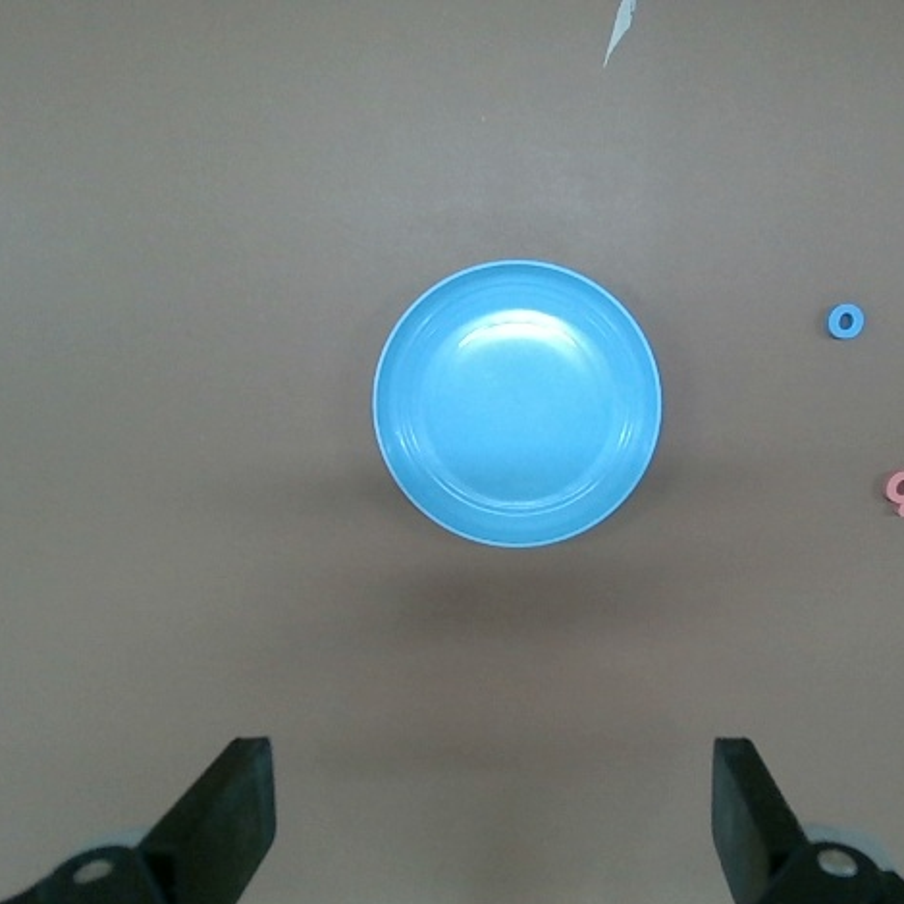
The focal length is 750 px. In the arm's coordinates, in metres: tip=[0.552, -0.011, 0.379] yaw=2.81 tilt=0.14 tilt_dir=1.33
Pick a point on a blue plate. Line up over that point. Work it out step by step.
Blue plate: pixel (517, 386)
Going straight down, the gripper lands at: (520, 439)
Error right in the image ≈ -0.001 m
Error up in the image ≈ 0.038 m
Image right, in the arm's axes = (cos(yaw), sin(yaw)) = (cos(2.81), sin(2.81)) = (-0.946, 0.326)
Image up, in the arm's axes = (-sin(yaw), cos(yaw)) = (-0.326, -0.946)
Move = error right × image right + error up × image up = -0.001 × (-0.946, 0.326) + 0.038 × (-0.326, -0.946) = (-0.011, -0.036) m
New position = tip + move = (0.552, -0.011) + (-0.011, -0.036) = (0.541, -0.047) m
Length of the move = √((-0.011)² + (-0.036)²) = 0.038 m
Lined up to begin with (within 0.02 m)? 0.038 ≥ 0.02, so no
